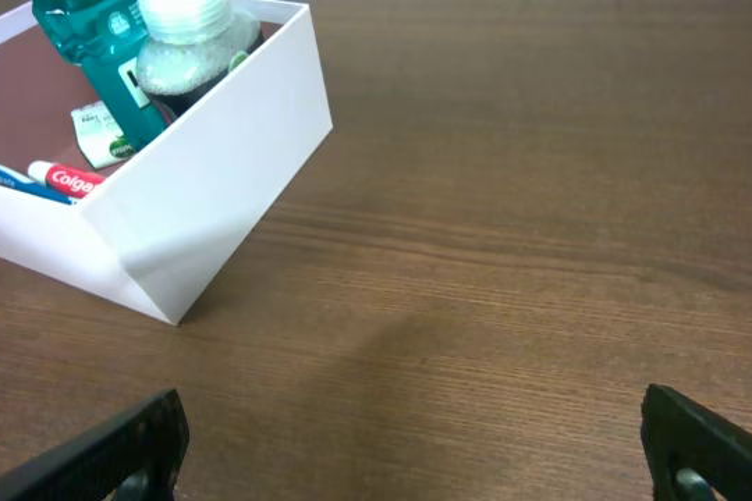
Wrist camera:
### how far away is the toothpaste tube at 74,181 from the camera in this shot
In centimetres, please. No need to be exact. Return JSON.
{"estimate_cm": 30}

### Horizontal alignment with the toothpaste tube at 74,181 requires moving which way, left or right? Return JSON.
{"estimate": "left"}

